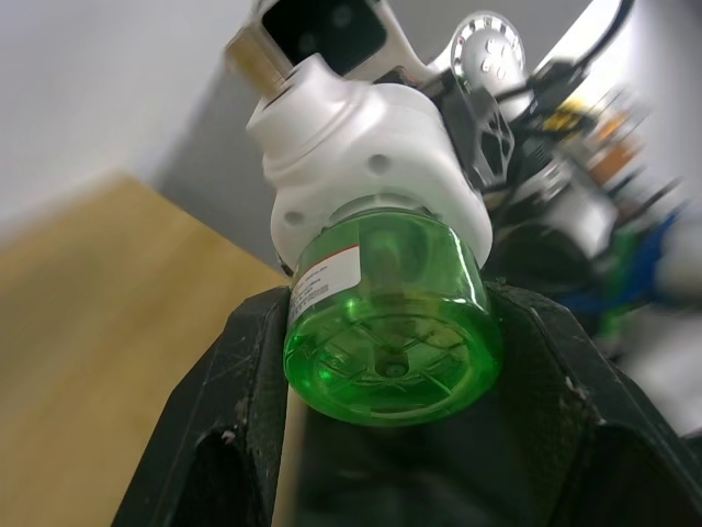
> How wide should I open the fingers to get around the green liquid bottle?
roughly 38 millimetres
